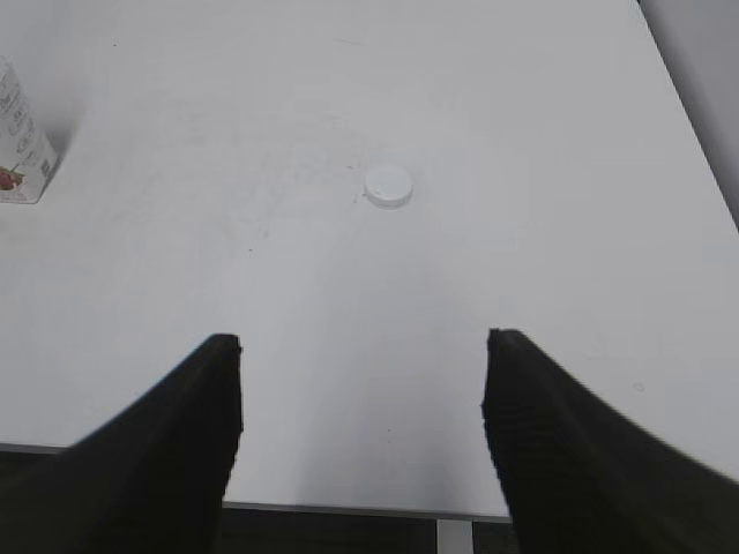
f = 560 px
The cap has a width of four centimetres.
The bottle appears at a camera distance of forty-one centimetres.
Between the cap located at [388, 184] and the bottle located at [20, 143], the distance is twenty-seven centimetres.
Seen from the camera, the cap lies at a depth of forty-seven centimetres.
